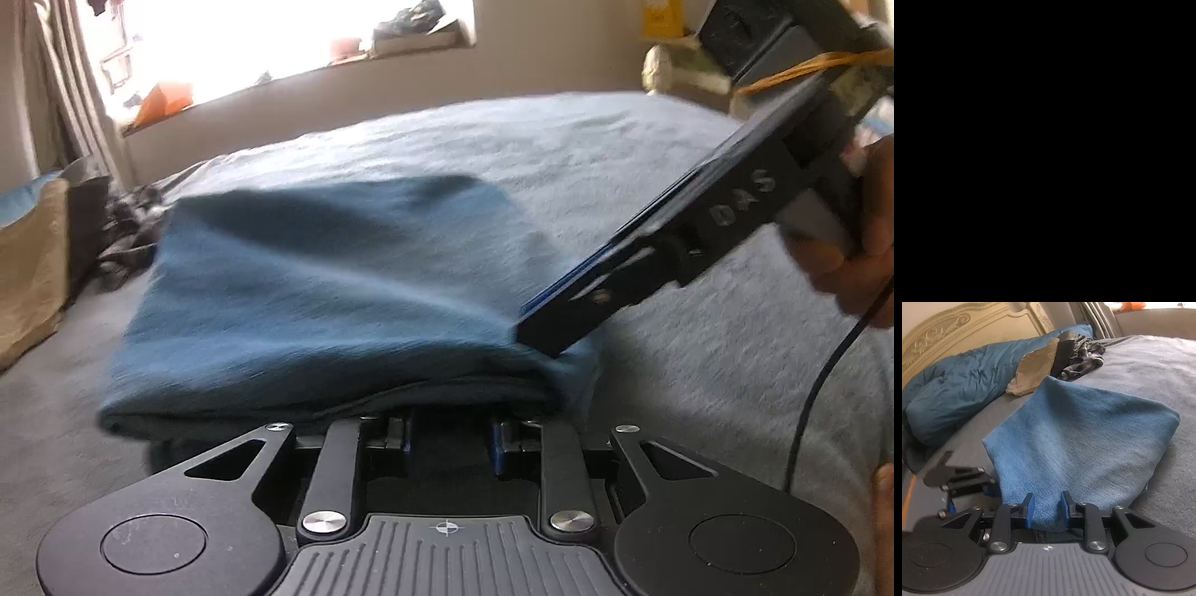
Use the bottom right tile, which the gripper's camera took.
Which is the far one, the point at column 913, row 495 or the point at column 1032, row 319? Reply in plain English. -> That's the point at column 1032, row 319.
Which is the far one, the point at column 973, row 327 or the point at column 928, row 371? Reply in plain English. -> That's the point at column 973, row 327.
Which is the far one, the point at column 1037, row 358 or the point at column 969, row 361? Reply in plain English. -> That's the point at column 969, row 361.
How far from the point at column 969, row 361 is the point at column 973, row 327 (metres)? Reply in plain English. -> roughly 0.501 m
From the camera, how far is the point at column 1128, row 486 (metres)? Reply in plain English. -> I'd say 0.128 m.
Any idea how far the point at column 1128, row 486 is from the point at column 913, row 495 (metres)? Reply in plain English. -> Approximately 0.230 m.
